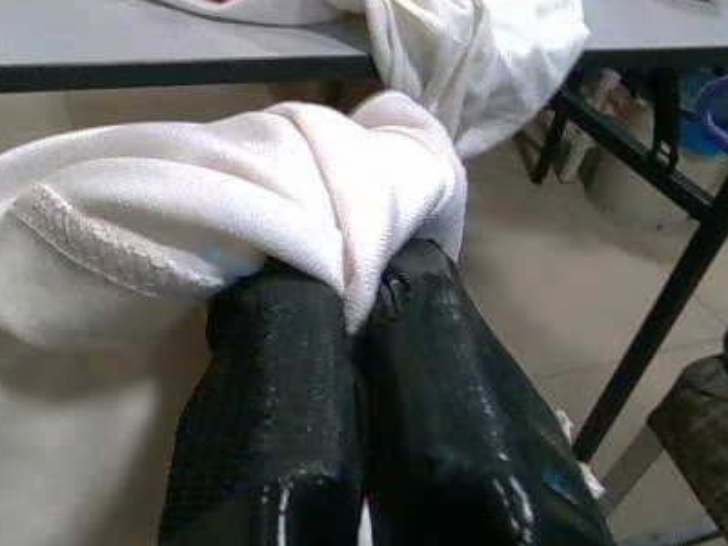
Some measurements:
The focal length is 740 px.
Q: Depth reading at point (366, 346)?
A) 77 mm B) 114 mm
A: A
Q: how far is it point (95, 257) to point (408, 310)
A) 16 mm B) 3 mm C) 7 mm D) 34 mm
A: D
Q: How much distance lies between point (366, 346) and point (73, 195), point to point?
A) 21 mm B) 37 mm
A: B
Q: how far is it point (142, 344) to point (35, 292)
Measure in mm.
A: 14 mm
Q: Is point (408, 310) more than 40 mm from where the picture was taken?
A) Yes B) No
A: A
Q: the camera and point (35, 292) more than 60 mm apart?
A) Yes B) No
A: A
